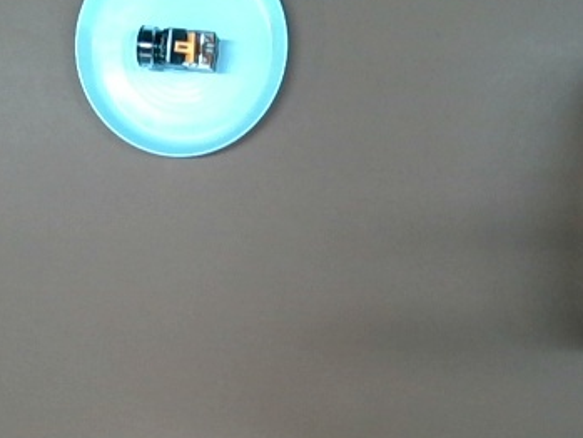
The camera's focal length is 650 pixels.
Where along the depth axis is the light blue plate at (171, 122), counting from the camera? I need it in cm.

Approx. 58.4 cm.

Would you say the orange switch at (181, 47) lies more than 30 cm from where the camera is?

Yes.

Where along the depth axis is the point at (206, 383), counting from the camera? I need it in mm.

Approx. 613 mm.

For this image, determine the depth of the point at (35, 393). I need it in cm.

Approx. 61.2 cm.

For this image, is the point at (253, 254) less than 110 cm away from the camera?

Yes.

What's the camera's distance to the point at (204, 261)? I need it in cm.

Approx. 60.1 cm.

